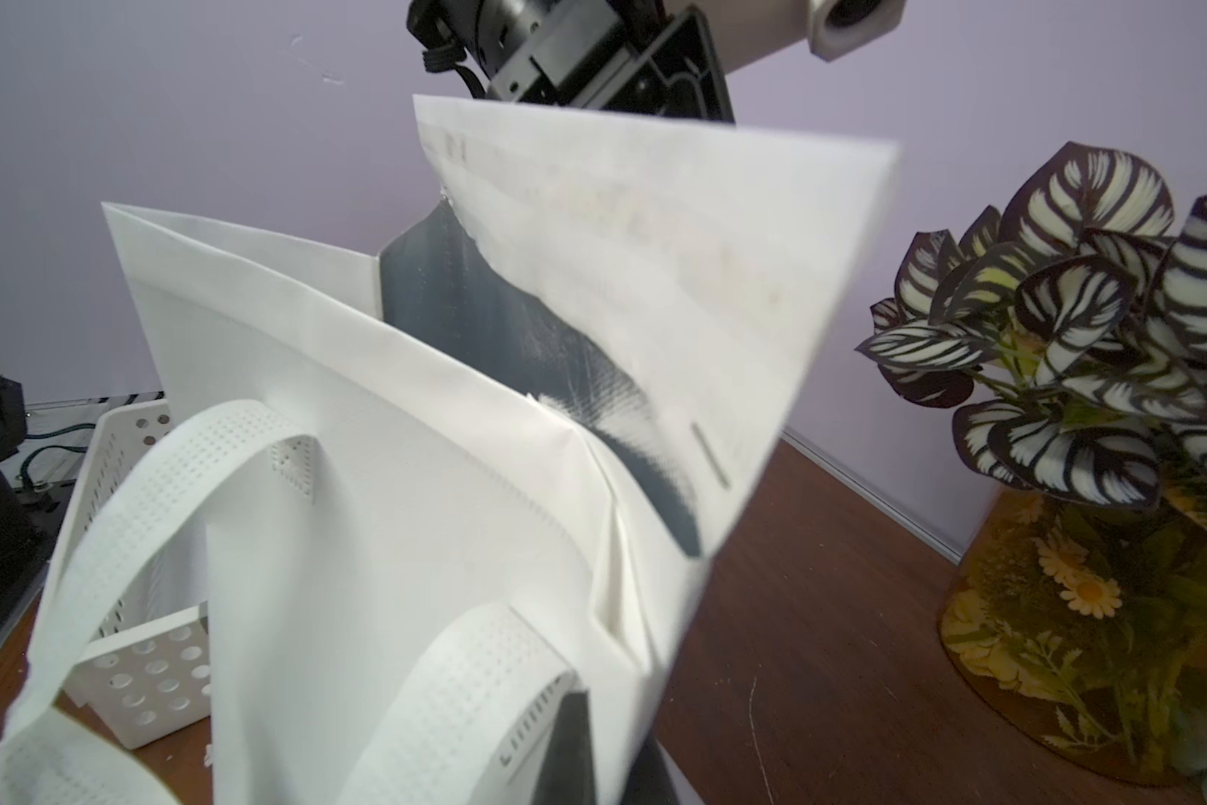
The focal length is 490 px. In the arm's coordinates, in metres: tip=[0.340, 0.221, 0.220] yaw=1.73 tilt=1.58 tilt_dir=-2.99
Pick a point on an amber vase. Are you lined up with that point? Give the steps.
Amber vase: at (1100, 613)
Where the gripper would land if lowered vertically: (585, 723)
Error right in the image ≈ 0.277 m
Error up in the image ≈ 0.135 m
Image right, in the arm's axes = (cos(yaw), sin(yaw)) = (cos(1.73), sin(1.73)) = (-0.159, 0.987)
Image up, in the arm's axes = (-sin(yaw), cos(yaw)) = (-0.987, -0.159)
Move = error right * image right + error up * image up = 0.277 * (-0.159, 0.987) + 0.135 * (-0.987, -0.159) = (-0.177, 0.252) m
New position = tip + move = (0.340, 0.221) + (-0.177, 0.252) = (0.163, 0.473) m
Length of the move = sqrt((-0.177)^2 + 0.252^2) = 0.308 m
Lined up (within 0.02 m)? 0.308 >= 0.02, so no
